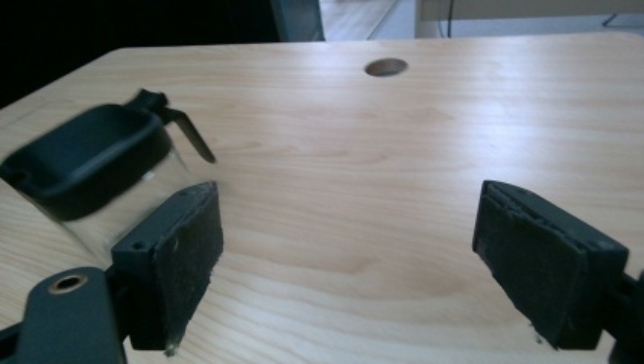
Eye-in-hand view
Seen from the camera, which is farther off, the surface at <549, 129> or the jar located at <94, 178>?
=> surface at <549, 129>
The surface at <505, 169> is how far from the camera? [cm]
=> 23.3
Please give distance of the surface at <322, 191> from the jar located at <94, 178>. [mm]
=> 142
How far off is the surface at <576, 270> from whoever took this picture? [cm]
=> 6.2
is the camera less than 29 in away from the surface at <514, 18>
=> No
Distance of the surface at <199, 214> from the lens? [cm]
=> 8.2
